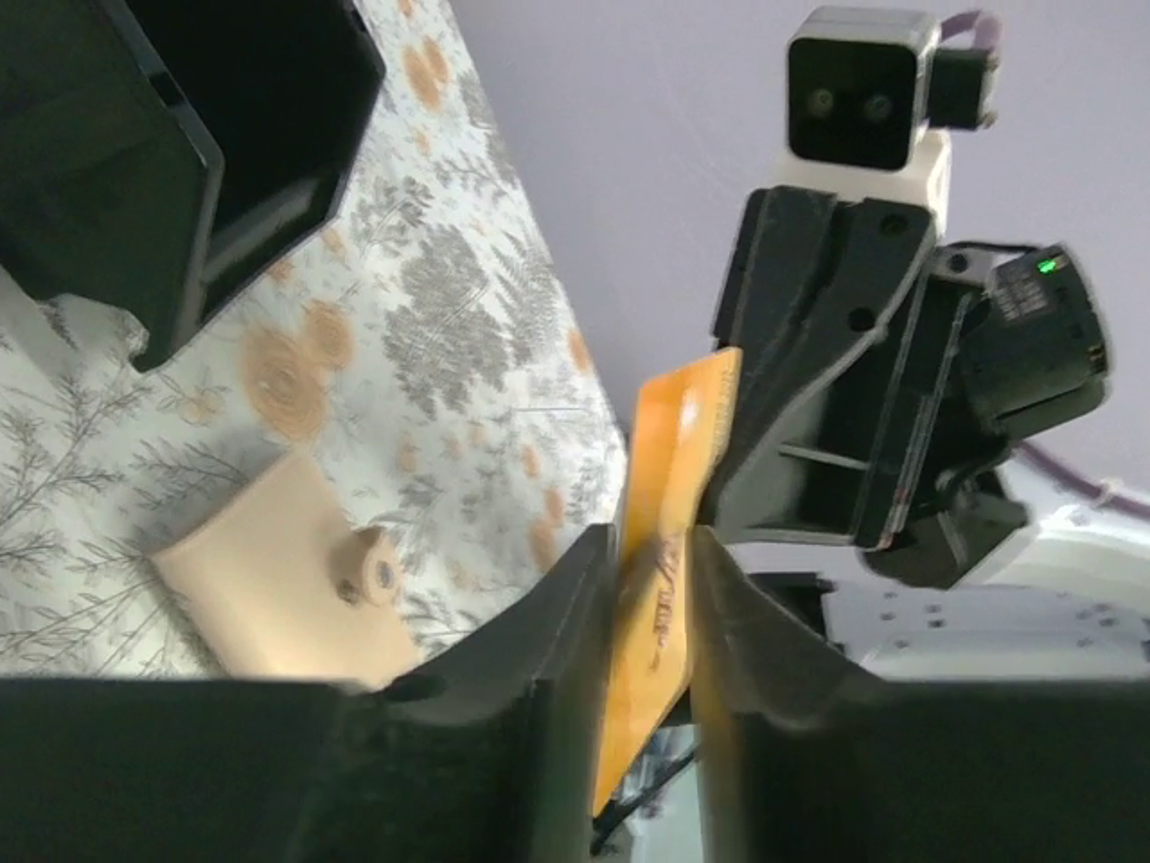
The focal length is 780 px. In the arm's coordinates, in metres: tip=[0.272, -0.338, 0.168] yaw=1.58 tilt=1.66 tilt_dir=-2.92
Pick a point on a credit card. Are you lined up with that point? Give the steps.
Credit card: pixel (658, 560)
Spot straight below the gripper: (35, 708)
Offset right in the picture: about -0.005 m (measured parallel to the ground, though from here the point appears right of the landing spot)
Offset up in the picture: about -0.012 m (measured parallel to the ground, though from here the point appears above the landing spot)
Picture right, in the arm's axes = (cos(yaw), sin(yaw)) = (cos(1.58), sin(1.58)) = (-0.009, 1.000)
Picture up, in the arm's axes = (-sin(yaw), cos(yaw)) = (-1.000, -0.009)
Move = offset right * picture right + offset up * picture up = -0.005 * (-0.009, 1.000) + (-0.012) * (-1.000, -0.009) = (0.012, -0.005) m
Goal = tip + move = (0.272, -0.338) + (0.012, -0.005) = (0.284, -0.343) m
Distance to move = sqrt(0.012^2 + (-0.005)^2) = 0.013 m
Lined up (within 0.02 m)? 0.013 < 0.02, so yes
